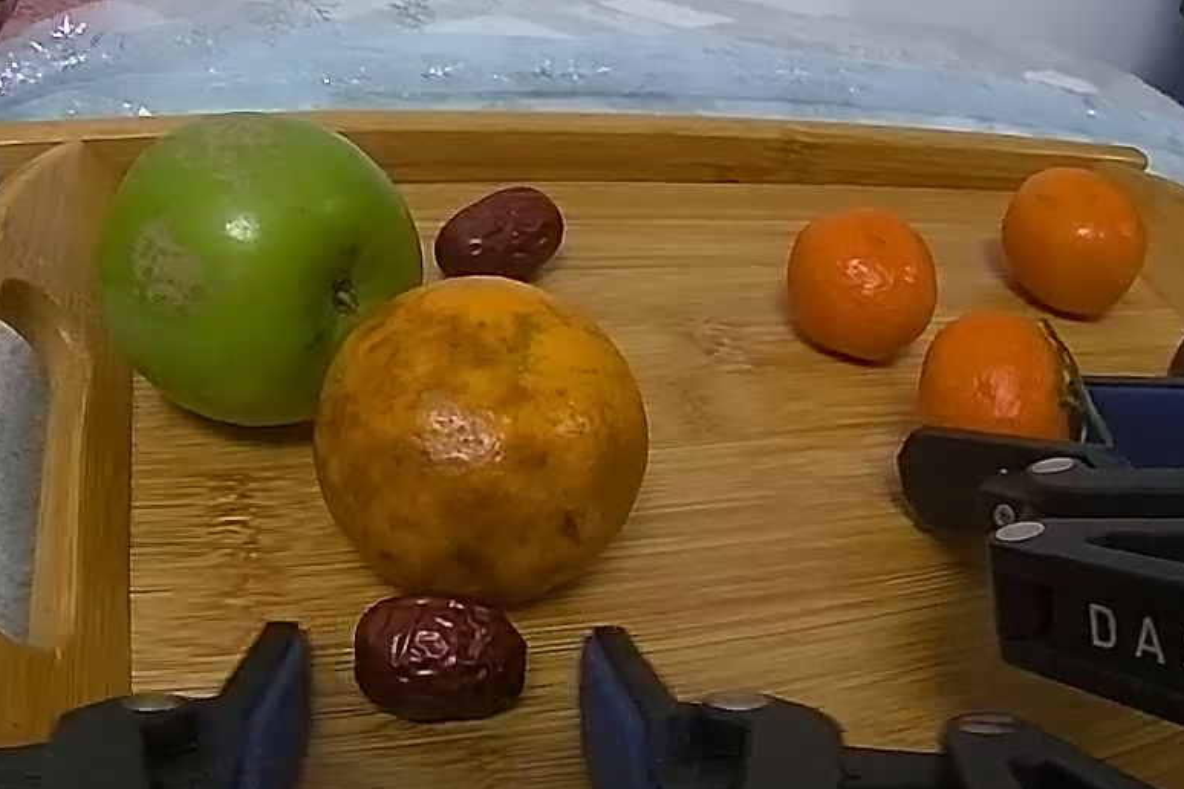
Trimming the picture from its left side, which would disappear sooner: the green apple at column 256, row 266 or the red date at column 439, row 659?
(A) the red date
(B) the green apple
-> B
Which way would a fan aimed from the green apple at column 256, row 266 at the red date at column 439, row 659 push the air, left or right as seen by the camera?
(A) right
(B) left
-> A
